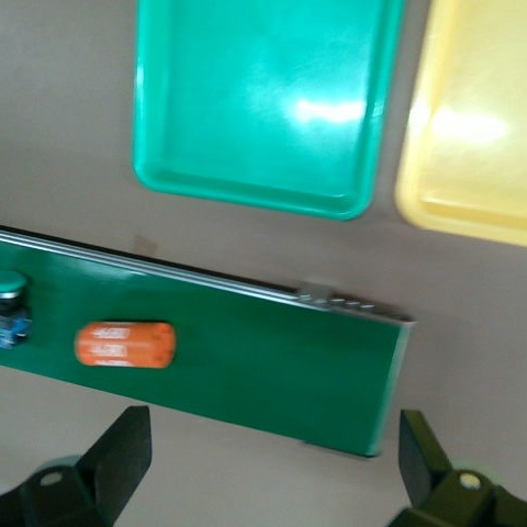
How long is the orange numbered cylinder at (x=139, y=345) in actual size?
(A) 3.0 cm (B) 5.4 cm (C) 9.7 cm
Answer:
(C) 9.7 cm
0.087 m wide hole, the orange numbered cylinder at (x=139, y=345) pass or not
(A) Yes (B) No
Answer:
(A) Yes
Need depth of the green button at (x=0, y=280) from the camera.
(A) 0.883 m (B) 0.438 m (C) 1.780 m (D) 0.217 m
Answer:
(B) 0.438 m
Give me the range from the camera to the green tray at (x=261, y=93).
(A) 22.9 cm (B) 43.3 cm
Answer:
(B) 43.3 cm
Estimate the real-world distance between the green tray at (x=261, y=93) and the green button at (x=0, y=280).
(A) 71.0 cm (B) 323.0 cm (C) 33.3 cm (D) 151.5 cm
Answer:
(C) 33.3 cm
